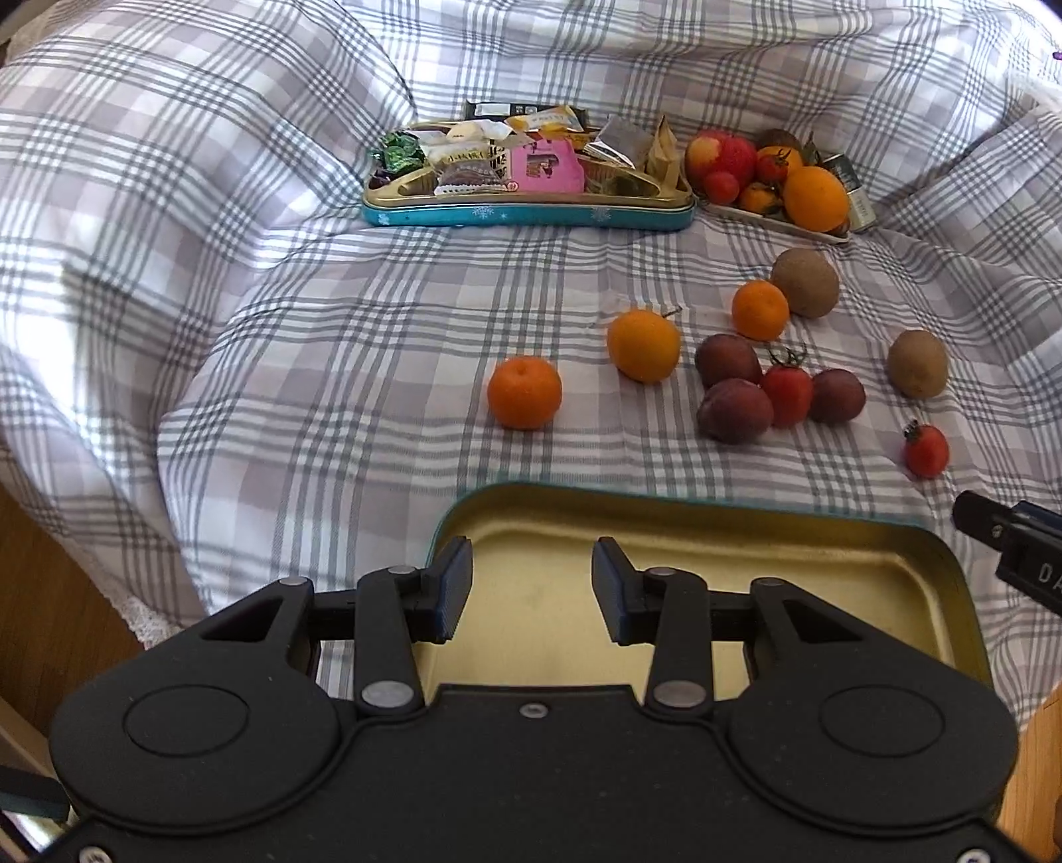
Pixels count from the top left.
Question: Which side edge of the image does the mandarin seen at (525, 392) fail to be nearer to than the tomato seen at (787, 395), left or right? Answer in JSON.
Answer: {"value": "right"}

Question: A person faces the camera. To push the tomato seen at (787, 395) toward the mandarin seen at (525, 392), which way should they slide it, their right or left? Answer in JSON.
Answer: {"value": "right"}

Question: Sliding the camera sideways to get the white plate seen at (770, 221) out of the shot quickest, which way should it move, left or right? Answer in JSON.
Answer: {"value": "left"}

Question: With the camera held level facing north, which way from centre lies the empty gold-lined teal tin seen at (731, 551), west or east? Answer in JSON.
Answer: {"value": "east"}

